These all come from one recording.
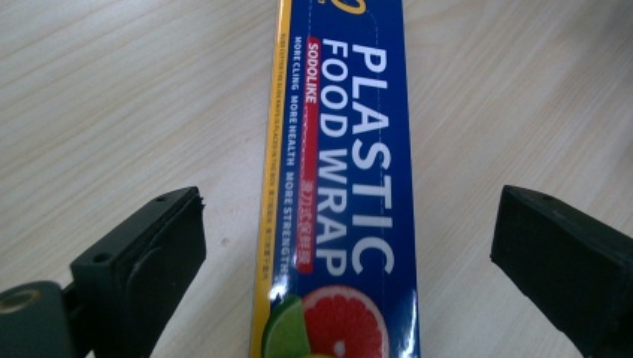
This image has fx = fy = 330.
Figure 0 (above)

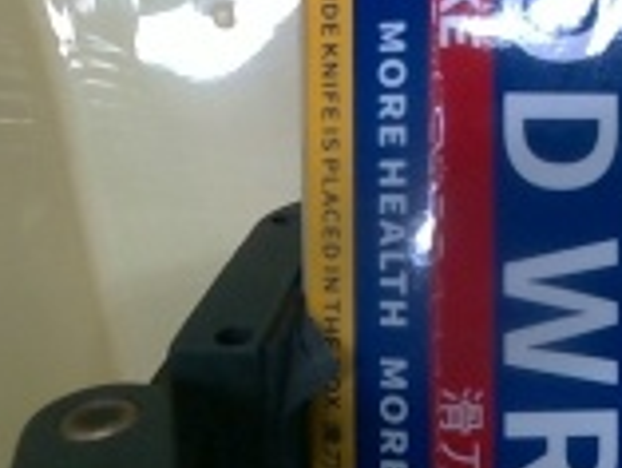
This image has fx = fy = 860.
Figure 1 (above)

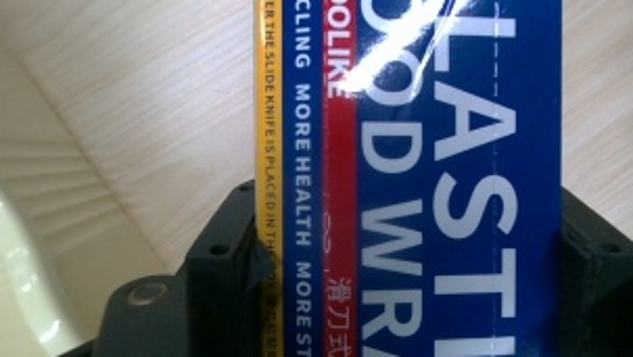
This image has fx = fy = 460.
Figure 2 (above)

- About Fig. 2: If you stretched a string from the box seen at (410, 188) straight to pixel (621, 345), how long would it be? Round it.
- roughly 4 cm
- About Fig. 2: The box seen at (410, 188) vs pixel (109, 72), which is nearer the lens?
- the box seen at (410, 188)
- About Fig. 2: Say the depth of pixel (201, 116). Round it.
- roughly 29 cm
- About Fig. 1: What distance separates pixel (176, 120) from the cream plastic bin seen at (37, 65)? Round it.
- roughly 5 cm
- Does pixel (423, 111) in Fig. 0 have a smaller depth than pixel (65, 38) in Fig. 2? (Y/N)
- Y
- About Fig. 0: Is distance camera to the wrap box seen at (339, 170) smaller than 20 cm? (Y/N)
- Y
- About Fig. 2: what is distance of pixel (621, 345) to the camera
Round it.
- roughly 7 cm
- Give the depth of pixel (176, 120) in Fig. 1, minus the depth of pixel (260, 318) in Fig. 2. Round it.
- 27 cm
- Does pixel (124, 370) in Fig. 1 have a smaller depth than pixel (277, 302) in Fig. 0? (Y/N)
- N
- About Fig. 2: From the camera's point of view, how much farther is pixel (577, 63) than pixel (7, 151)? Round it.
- roughly 11 cm
